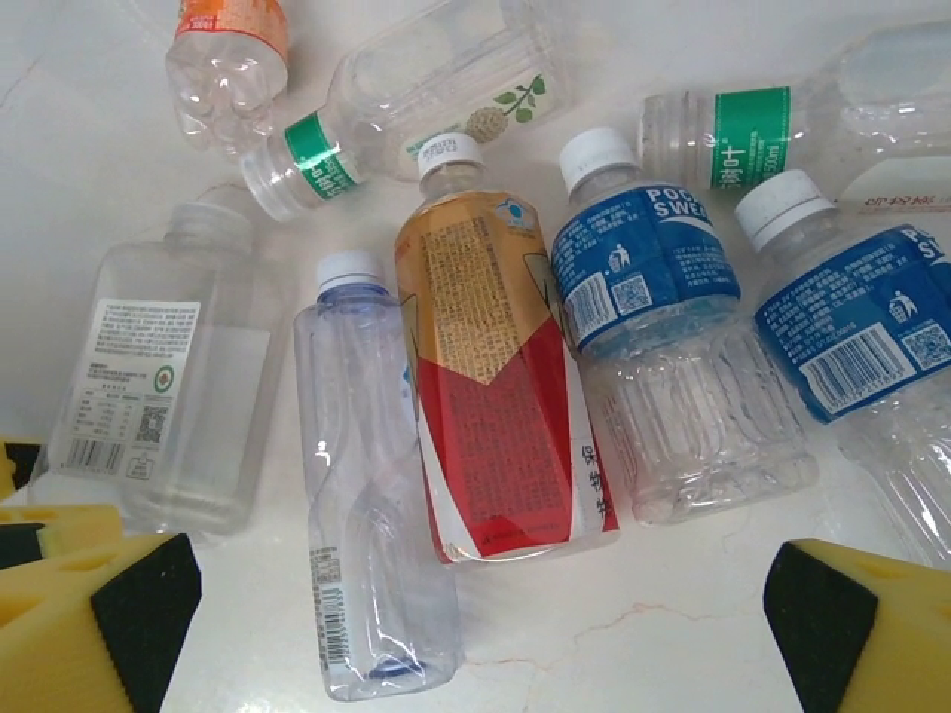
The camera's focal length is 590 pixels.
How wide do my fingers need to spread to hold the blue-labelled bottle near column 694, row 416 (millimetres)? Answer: Around 60 millimetres.
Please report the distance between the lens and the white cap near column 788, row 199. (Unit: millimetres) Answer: Around 213 millimetres.
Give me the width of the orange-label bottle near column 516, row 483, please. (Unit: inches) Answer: Around 2.2 inches.
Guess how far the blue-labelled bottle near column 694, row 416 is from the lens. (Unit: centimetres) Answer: Around 19.4 centimetres.
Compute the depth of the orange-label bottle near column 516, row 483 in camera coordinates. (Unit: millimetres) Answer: Around 192 millimetres.
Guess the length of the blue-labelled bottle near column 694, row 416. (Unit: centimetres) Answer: Around 15.5 centimetres.
